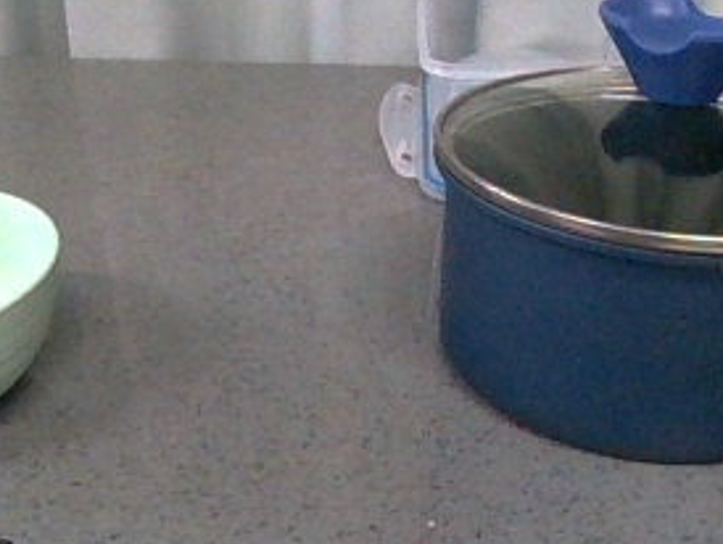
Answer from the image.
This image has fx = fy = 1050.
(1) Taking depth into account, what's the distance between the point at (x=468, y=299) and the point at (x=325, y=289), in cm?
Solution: 10.8 cm
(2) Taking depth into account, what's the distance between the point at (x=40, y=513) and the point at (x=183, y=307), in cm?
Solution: 14.2 cm
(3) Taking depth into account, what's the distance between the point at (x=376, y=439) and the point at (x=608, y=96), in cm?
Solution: 16.6 cm
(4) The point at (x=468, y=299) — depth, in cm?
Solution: 38.9 cm
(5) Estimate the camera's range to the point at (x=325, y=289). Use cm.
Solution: 48.1 cm
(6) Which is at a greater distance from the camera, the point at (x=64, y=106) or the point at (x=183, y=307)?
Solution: The point at (x=64, y=106)
